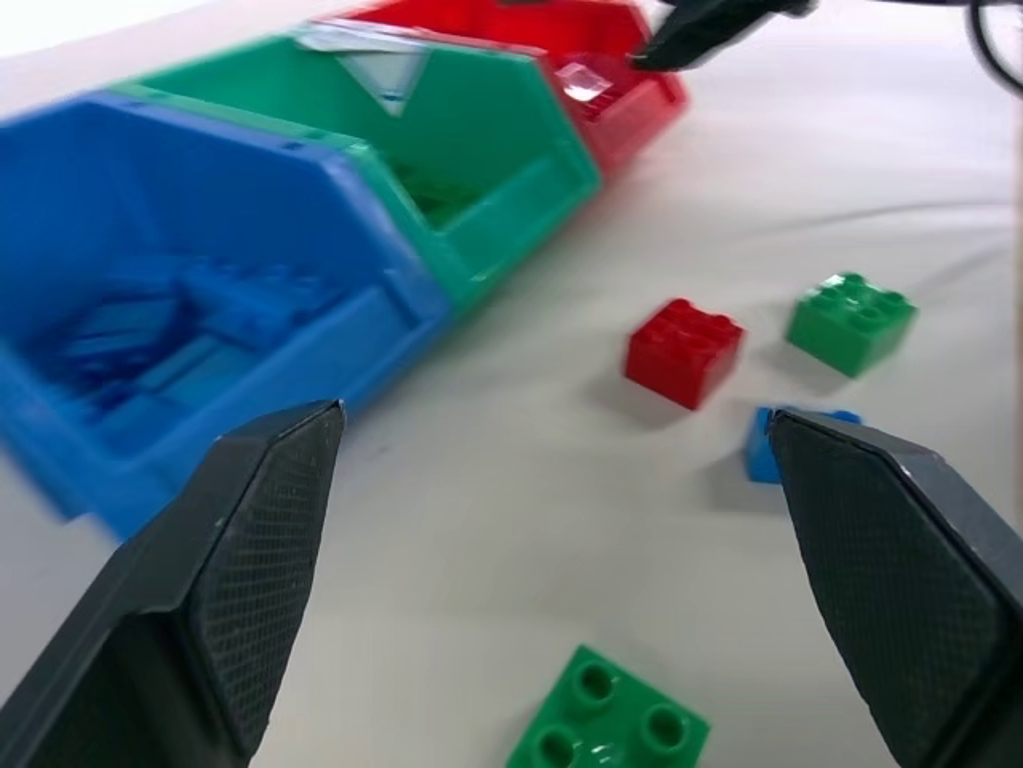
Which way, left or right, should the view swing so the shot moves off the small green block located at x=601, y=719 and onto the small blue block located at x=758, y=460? right
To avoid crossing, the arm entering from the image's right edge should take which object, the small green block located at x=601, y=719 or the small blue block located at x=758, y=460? the small blue block
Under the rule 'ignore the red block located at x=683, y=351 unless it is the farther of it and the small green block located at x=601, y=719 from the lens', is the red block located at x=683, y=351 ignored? no
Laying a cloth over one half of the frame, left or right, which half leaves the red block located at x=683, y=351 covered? right
